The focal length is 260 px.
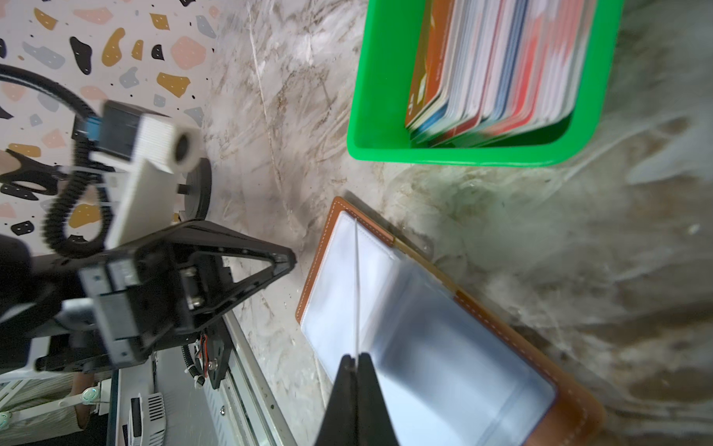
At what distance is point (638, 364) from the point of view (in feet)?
0.278

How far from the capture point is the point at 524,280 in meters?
0.108

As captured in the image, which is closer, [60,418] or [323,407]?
[323,407]

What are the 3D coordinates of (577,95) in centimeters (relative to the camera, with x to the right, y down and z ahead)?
(5.9, -3.2, 6.9)

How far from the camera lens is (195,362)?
42.6cm

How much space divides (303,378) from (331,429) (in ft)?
0.565

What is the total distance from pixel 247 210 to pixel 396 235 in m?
0.227

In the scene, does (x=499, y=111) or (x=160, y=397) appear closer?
(x=499, y=111)

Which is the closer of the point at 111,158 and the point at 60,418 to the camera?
the point at 111,158

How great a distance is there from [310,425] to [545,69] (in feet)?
0.809

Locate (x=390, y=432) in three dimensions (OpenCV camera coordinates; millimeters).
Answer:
(8, 46, 62)

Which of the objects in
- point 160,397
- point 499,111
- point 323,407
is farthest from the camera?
point 160,397

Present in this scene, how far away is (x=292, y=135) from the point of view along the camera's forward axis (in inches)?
10.01

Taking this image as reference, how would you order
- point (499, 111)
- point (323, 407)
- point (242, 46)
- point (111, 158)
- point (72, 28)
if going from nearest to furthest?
point (499, 111) → point (111, 158) → point (323, 407) → point (242, 46) → point (72, 28)

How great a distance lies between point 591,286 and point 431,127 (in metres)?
0.081

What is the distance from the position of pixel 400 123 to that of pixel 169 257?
0.540 feet

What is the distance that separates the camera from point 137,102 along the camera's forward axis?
19.74 inches

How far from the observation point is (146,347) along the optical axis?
163 mm

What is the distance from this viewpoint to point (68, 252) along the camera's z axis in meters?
0.168

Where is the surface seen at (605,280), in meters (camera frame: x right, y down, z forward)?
(0.086, 0.018, 0.091)

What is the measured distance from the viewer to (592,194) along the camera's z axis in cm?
9.5

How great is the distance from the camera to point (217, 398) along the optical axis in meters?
0.344

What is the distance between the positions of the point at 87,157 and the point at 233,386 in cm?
26.9
